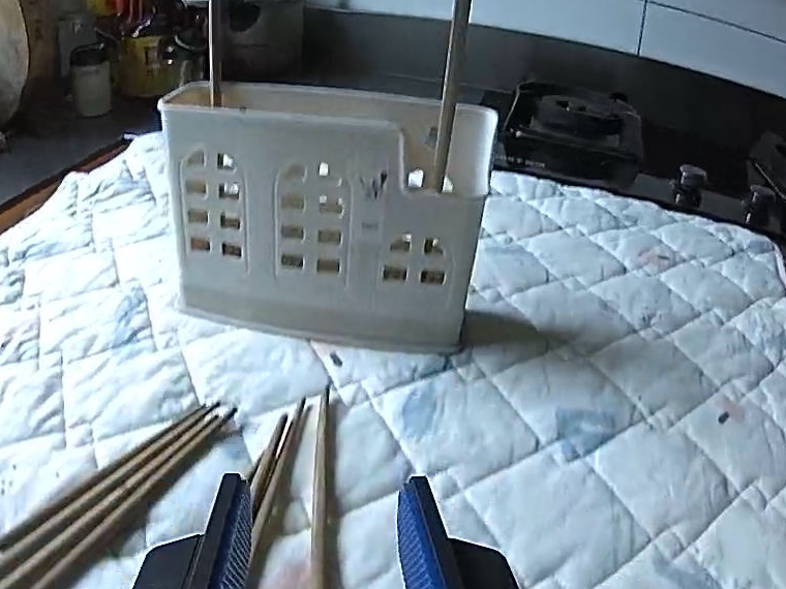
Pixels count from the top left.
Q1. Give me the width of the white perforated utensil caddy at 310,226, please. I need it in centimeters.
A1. Roughly 18.5 cm

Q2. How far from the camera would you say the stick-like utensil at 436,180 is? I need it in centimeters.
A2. Roughly 33.0 cm

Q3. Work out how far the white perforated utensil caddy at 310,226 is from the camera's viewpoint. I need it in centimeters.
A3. Roughly 36.2 cm

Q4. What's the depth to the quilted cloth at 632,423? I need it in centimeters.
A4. Roughly 34.5 cm

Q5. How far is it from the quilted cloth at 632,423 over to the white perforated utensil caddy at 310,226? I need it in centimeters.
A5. Roughly 22.4 cm

